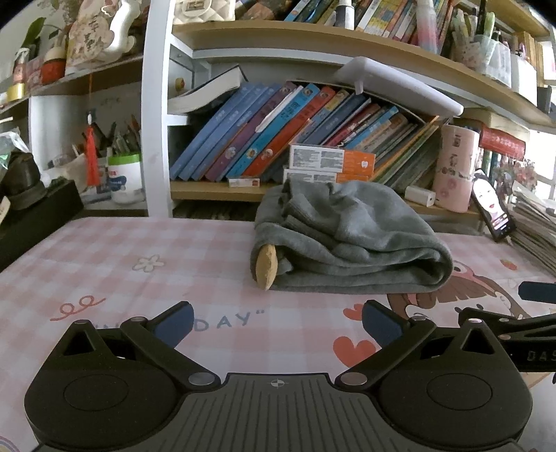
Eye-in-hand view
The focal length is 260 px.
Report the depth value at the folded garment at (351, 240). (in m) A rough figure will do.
0.23 m
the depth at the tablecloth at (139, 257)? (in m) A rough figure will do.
0.28 m
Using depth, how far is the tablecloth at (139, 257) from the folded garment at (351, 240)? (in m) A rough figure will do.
0.24 m
